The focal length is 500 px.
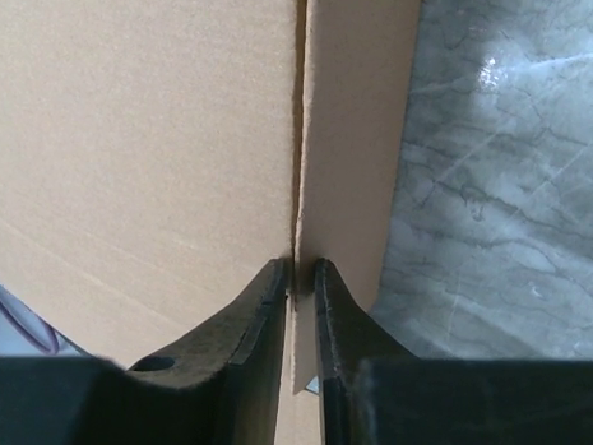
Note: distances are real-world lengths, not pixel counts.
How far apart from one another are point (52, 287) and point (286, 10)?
8.12 inches

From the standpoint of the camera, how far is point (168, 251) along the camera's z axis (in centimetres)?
17.2

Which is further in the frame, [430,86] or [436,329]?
[436,329]

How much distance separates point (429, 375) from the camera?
3.3 cm

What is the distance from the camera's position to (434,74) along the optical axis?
0.157 m

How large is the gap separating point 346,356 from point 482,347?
0.441 feet

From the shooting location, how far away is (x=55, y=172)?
0.195m

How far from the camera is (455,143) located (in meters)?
0.163

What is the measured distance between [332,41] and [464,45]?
0.188ft

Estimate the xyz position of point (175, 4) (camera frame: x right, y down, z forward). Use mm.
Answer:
(-29, -52, 119)

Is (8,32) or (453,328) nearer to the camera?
(8,32)

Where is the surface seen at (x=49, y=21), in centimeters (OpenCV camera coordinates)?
(-7.5, -6.1, 15.3)

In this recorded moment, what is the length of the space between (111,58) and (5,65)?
0.067 metres

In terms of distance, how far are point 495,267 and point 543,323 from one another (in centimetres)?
2.6

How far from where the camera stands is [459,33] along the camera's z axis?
0.479 ft

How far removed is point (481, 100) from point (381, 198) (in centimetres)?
4.7

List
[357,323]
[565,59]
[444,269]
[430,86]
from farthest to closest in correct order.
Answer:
[444,269], [430,86], [565,59], [357,323]

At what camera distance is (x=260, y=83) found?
11.5 cm

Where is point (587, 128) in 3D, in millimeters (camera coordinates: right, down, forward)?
(82, -27, 136)

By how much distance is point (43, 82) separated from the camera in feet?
0.560

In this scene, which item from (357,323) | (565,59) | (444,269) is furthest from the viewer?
(444,269)

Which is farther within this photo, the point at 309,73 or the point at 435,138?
the point at 435,138

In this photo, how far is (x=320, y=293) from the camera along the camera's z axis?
0.378ft
